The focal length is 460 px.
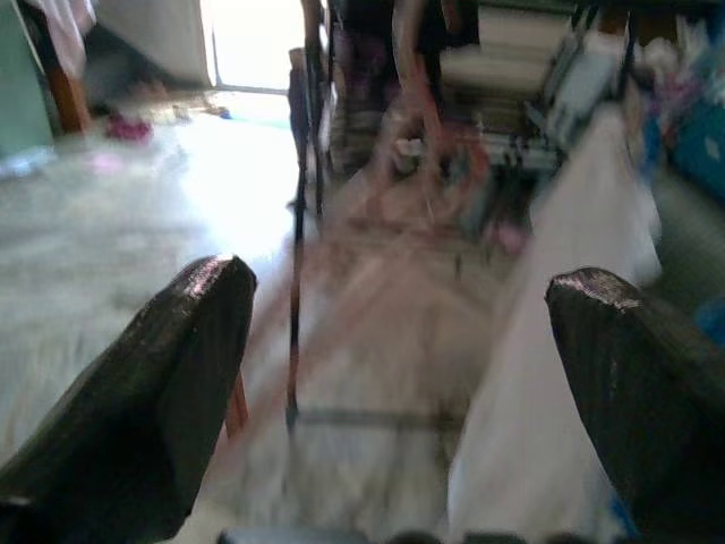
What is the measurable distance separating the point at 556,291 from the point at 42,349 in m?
1.224

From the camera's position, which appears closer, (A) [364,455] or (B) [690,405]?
(B) [690,405]

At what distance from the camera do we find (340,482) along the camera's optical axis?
34.22 inches

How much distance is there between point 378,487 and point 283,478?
0.178 metres

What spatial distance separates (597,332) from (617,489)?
28 mm

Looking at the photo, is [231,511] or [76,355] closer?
[231,511]

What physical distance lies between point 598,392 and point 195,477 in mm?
70

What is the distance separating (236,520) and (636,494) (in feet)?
2.872

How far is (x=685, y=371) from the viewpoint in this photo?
64 mm

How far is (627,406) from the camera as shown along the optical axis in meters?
0.075

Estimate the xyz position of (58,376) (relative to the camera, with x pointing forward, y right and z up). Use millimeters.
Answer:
(988, -646, -227)

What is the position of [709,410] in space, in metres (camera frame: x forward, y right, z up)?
(0.063, 0.047, -0.019)

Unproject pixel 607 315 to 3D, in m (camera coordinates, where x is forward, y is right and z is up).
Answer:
(0.080, 0.042, -0.008)

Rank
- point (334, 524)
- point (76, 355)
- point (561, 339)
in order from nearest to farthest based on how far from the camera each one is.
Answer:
1. point (561, 339)
2. point (334, 524)
3. point (76, 355)

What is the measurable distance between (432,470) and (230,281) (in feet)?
2.994

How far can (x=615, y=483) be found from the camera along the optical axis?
82mm

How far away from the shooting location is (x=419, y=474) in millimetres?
892

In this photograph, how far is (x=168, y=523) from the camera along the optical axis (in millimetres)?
70

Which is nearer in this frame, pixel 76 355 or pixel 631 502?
pixel 631 502

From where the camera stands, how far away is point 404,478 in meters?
0.882

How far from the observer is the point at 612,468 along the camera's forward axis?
0.267 ft

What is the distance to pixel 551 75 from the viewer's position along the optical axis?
106.2 cm

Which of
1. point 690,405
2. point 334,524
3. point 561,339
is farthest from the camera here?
point 334,524
